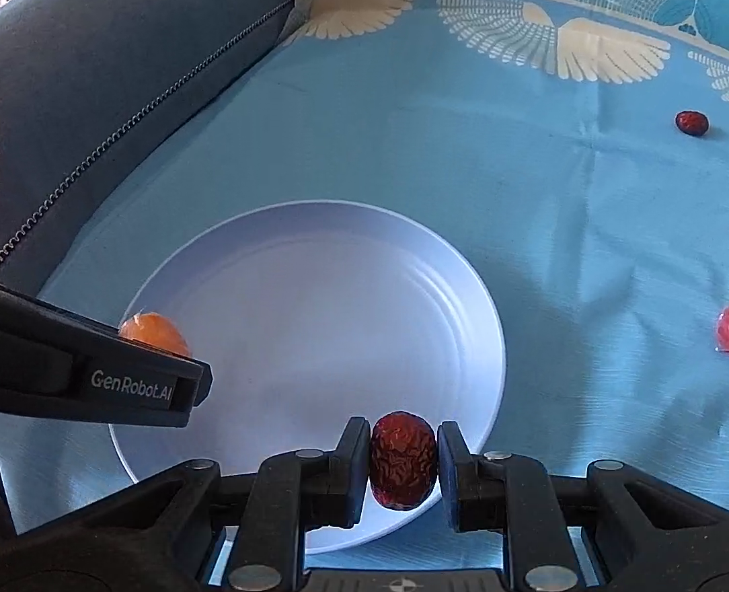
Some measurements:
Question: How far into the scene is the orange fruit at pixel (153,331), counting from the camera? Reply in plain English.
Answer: About 19.9 cm from the camera.

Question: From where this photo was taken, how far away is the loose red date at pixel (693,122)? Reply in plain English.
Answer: Roughly 34.7 cm.

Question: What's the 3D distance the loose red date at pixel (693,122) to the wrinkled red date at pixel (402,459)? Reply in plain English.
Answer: Best guess: 40.0 cm.

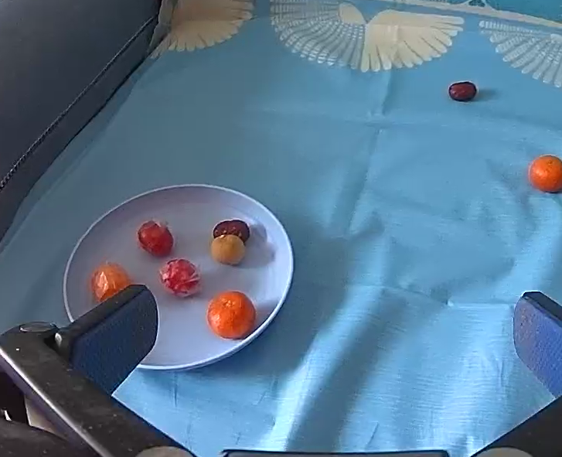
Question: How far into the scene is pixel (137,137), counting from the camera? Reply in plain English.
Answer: About 63.0 cm from the camera.

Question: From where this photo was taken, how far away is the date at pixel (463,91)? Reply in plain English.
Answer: Roughly 62.2 cm.

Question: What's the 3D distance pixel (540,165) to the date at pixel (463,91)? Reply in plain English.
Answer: Best guess: 14.7 cm.

